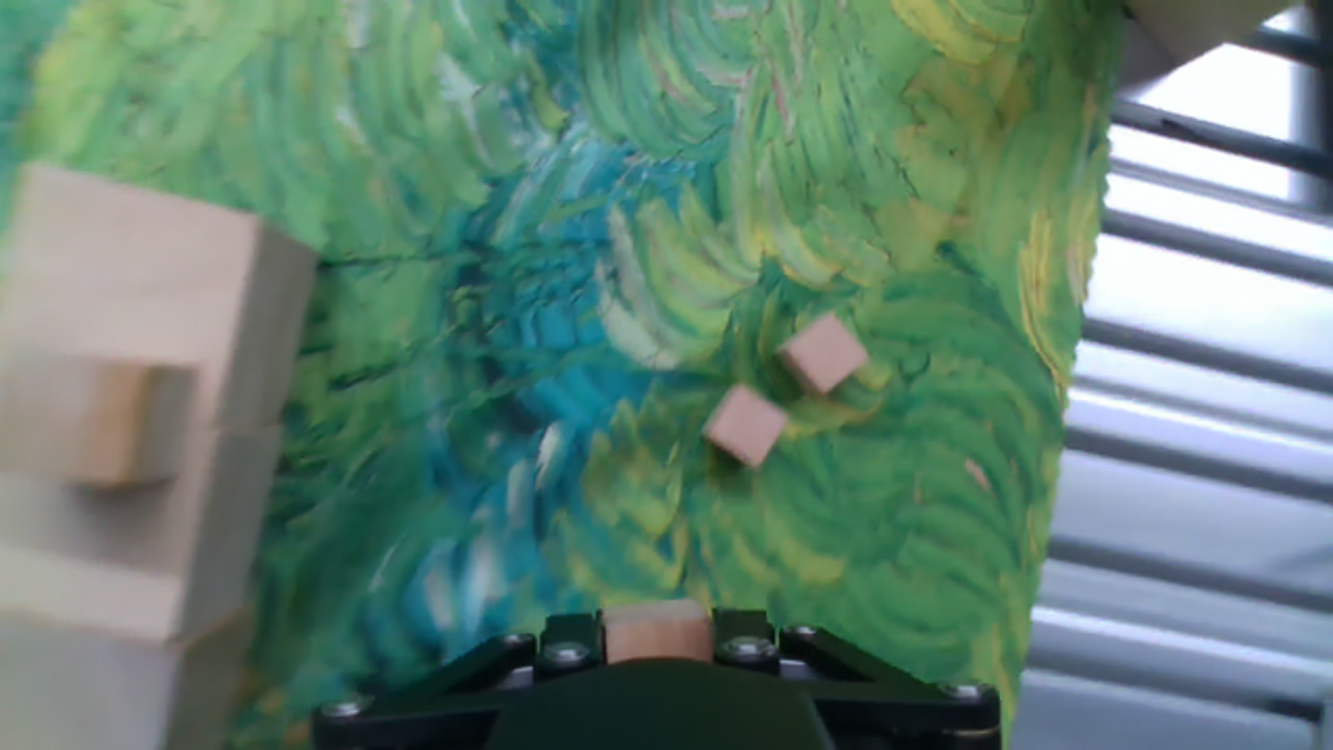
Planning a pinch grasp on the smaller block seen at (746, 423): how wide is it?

It measures about 2.1 centimeters.

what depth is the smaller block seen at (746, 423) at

Roughly 30.6 centimeters.

